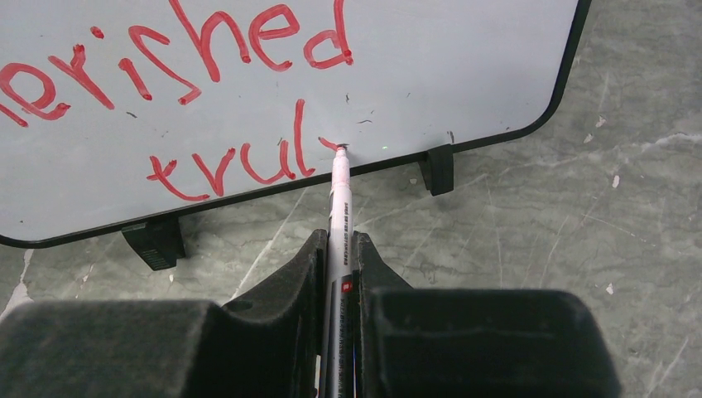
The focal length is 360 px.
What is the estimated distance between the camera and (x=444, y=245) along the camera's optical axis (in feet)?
0.71

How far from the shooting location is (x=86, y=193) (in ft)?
0.56

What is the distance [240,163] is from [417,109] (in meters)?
0.09

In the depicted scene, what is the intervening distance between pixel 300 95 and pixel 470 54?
0.253ft

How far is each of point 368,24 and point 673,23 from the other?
245mm

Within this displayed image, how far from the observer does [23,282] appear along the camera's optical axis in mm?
206

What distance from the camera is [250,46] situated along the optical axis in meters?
0.14

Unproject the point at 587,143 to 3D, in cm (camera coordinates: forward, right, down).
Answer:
(22.9, 14.8, -3.5)

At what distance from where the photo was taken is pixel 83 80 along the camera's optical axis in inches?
5.38

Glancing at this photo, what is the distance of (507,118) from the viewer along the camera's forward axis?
186 mm

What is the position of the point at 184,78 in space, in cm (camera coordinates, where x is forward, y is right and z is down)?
(14.2, -6.9, -4.7)

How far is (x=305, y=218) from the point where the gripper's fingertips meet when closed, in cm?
7.2

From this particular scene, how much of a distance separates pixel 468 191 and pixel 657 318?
134mm

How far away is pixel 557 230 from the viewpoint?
219 mm

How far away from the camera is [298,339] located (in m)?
0.09

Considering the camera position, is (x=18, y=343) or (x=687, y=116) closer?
(x=18, y=343)

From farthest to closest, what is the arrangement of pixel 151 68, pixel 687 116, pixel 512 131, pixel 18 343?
1. pixel 687 116
2. pixel 512 131
3. pixel 151 68
4. pixel 18 343

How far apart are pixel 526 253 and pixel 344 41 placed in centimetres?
16.1

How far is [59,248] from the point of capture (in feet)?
0.69

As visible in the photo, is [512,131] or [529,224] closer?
[512,131]

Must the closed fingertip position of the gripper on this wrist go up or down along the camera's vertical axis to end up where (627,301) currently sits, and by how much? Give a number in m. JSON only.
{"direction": "down", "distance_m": 0.043}

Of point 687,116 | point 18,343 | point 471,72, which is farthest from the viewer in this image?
point 687,116

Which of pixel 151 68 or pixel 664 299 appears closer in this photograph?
pixel 151 68

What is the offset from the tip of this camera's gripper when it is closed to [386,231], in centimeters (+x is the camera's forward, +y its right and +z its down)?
(6.7, 2.3, 0.2)

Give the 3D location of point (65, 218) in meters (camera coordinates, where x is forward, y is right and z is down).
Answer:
(0.179, -0.147, 0.010)

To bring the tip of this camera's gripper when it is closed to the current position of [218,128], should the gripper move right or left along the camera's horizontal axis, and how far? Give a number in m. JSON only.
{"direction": "left", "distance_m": 0.056}

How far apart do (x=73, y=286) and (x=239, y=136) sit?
0.468 feet
